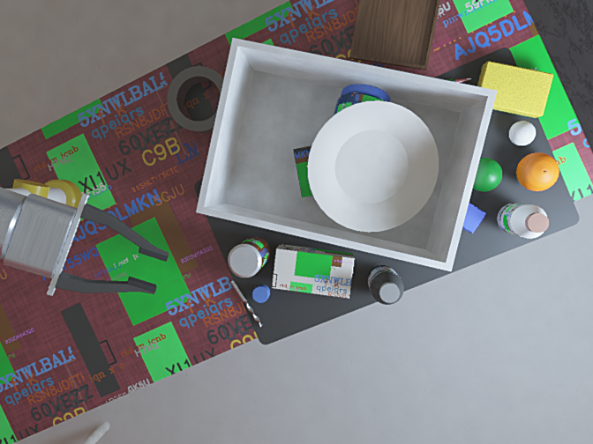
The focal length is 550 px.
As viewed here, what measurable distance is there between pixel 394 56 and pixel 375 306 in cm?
90.7

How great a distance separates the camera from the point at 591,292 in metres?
1.625

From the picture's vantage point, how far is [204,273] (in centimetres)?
99.0

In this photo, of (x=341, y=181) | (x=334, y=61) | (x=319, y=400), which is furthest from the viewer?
(x=319, y=400)

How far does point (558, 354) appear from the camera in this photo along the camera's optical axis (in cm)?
164.3

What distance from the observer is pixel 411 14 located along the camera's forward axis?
934mm

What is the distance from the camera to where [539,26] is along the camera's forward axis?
3.885 ft

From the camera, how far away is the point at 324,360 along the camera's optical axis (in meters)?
1.690

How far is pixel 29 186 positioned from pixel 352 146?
1.674 ft

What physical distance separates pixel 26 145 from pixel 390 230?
0.685 metres

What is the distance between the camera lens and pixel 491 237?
3.123 feet

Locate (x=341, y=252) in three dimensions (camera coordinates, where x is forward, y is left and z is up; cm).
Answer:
(96.0, -7.9, -5.3)

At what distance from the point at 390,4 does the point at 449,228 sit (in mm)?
402

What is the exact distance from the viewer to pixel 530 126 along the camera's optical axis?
0.902 metres

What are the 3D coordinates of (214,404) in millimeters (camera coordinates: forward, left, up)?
(1721, 258, -579)

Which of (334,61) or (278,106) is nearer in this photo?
(334,61)

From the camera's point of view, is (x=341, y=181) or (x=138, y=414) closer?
(x=341, y=181)

